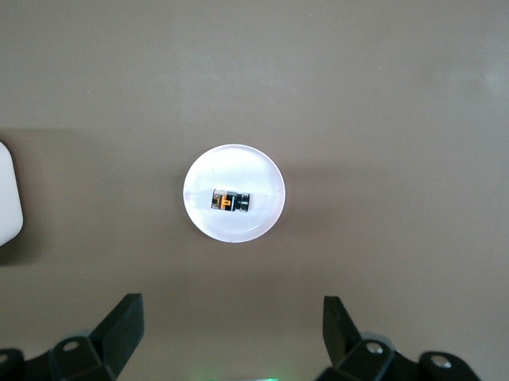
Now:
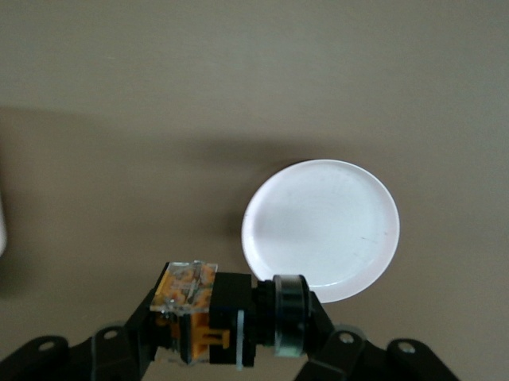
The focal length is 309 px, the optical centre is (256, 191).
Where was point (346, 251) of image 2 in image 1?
[256, 205]
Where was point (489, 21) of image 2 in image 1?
[317, 53]
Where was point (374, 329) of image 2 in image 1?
[285, 260]
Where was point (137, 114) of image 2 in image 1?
[108, 126]
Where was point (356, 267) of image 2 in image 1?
[265, 216]
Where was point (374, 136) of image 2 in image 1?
[261, 127]
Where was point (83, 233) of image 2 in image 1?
[76, 211]
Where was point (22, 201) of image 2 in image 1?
[32, 192]
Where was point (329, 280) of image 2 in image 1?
[248, 227]
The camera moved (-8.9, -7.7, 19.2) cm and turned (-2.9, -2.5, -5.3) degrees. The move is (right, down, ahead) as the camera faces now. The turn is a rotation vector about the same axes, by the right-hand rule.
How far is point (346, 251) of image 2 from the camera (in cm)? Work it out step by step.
Match in image 1: (256, 205)
Lens distortion: small
Corrected for the turn = (256, 205) rotated by (2.9, 2.5, 5.3) degrees = (269, 190)
Parallax in x = 269 - 346 = -77 px
Pixels from centre = 269 - 256 = 13 px
Depth = (focal length * move right - pixels from centre * move ahead) / parallax = (309 * (-8.9) - 13 * 19.2) / (-77) = (-2750.1 - 249.6) / (-77) = -2999.7 / (-77) = 39.0 cm
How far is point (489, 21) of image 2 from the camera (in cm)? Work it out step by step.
Match in image 1: (317, 53)
Lens distortion: small
Corrected for the turn = (317, 53) rotated by (2.9, 2.5, 5.3) degrees = (347, 39)
Parallax in x = 347 - 489 = -142 px
Pixels from centre = 347 - 256 = 91 px
Depth = (focal length * move right - pixels from centre * move ahead) / parallax = (309 * (-8.9) - 91 * 19.2) / (-142) = (-2750.1 - 1747.2) / (-142) = -4497.3 / (-142) = 31.7 cm
